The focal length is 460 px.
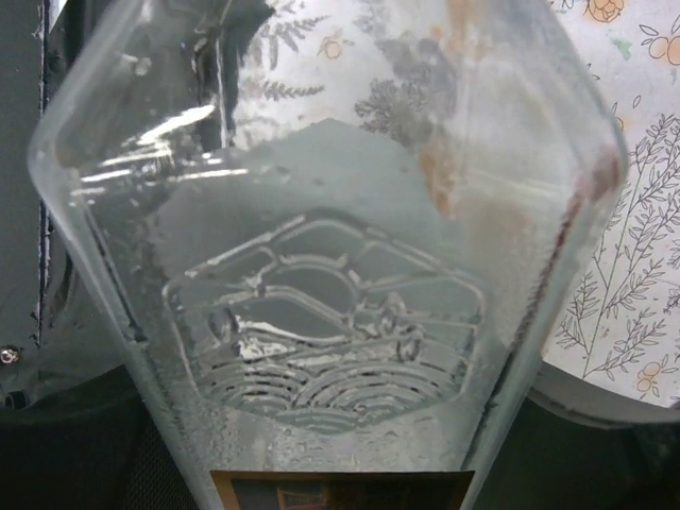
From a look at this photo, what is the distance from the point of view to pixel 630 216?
0.780 ft

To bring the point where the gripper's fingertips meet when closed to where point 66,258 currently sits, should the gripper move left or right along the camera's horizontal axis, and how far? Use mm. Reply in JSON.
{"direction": "left", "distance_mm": 142}

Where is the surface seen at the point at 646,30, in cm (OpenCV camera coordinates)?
(14.5, -10.6, 21.5)

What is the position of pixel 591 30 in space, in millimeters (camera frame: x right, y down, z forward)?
(118, -106, 215)

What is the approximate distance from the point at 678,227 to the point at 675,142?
4.5 cm

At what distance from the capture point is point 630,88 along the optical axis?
22.2 cm

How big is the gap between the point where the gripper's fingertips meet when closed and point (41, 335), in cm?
18.8

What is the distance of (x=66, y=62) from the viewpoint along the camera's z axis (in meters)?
0.213

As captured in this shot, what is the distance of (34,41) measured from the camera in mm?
209

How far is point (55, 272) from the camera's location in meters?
0.238

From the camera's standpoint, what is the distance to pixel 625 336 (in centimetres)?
25.5

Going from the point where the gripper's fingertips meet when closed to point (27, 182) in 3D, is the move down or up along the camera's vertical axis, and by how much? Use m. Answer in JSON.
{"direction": "up", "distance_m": 0.056}

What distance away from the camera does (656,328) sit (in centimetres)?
25.4

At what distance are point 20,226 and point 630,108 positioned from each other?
0.309 meters

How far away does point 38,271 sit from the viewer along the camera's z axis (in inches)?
9.29

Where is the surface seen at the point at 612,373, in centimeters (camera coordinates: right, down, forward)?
(15.7, 6.8, 26.1)

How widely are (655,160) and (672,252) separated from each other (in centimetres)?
5.1

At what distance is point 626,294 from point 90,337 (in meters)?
0.293

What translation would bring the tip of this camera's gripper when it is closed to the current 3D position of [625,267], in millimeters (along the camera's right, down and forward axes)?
(154, -13, 96)

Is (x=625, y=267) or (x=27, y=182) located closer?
(x=27, y=182)

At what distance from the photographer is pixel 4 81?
21.3cm

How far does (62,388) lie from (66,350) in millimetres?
24

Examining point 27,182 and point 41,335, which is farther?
point 41,335

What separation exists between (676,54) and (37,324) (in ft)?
1.145
